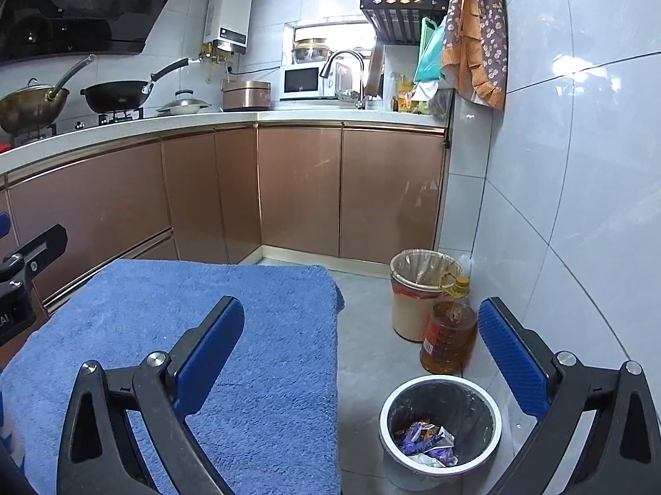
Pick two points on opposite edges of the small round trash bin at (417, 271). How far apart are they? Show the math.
Real size ≈ 33.5 cm
Edge pixels: (392, 324), (437, 251)
Size in pixels = √((437 − 392)² + (324 − 251)²) = 86 px
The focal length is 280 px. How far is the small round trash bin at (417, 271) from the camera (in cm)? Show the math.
Distance = focal length × real size / size in pixels = 280 × 33.5 / 86 = 109.1 cm
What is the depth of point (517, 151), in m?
0.621
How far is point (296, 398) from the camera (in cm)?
28.5
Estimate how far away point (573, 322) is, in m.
0.288
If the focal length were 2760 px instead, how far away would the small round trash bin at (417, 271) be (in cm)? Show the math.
Distance = focal length × real size / size in pixels = 2760 × 33.5 / 86 = 1075.1 cm
